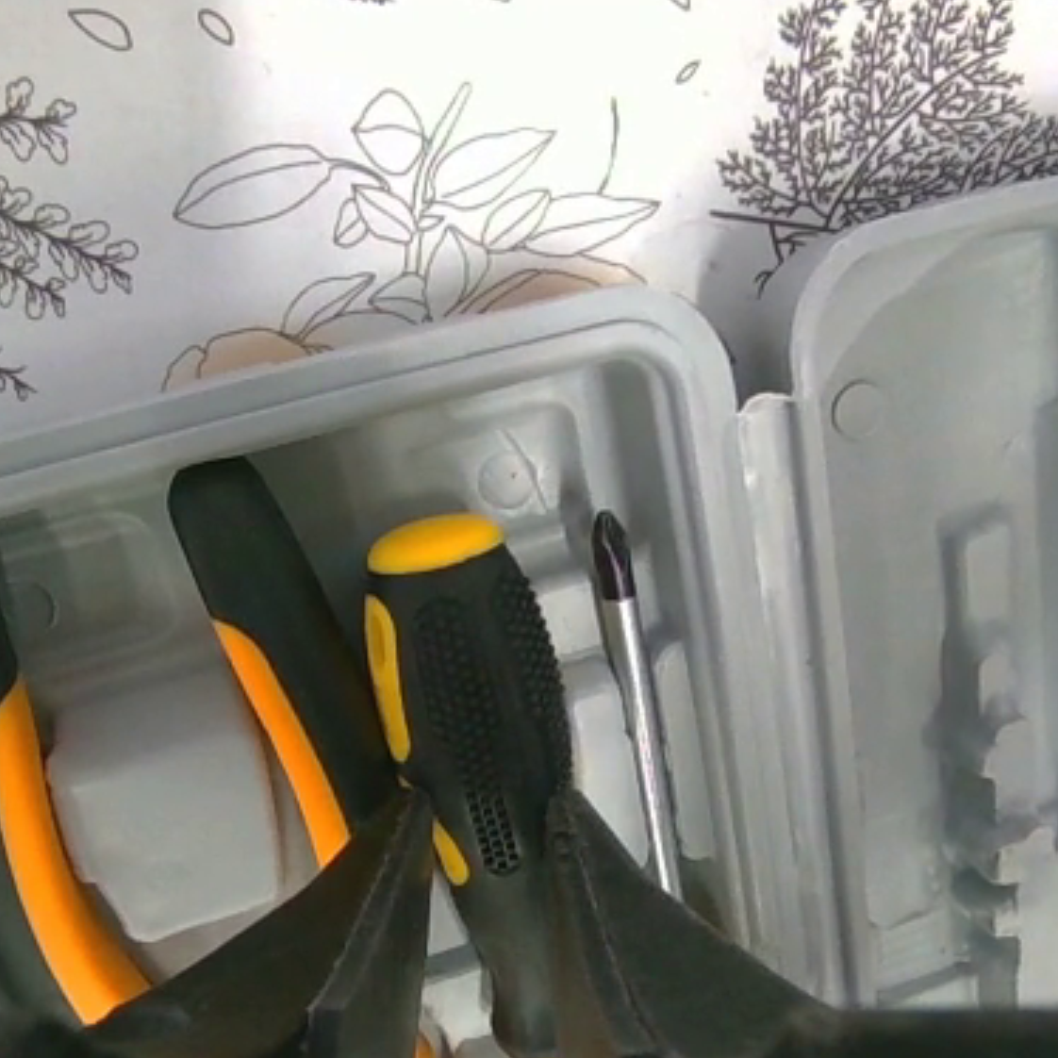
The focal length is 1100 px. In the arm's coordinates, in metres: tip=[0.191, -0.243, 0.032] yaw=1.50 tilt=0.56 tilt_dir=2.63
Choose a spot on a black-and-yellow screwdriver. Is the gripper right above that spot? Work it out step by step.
Black-and-yellow screwdriver: pixel (456, 632)
Spot straight below the gripper: (481, 813)
Error right in the picture: about -0.004 m
Error up in the picture: about 0.028 m
Picture right, in the arm's axes = (cos(yaw), sin(yaw)) = (cos(1.50), sin(1.50)) = (0.071, 0.997)
Picture up, in the arm's axes = (-sin(yaw), cos(yaw)) = (-0.997, 0.071)
Move = error right * picture right + error up * picture up = -0.004 * (0.071, 0.997) + 0.028 * (-0.997, 0.071) = (-0.028, -0.002) m
New position = tip + move = (0.191, -0.243) + (-0.028, -0.002) = (0.163, -0.245) m
Distance to move = sqrt((-0.028)^2 + (-0.002)^2) = 0.028 m
Lined up (within 0.02 m)? 0.028 >= 0.02, so no
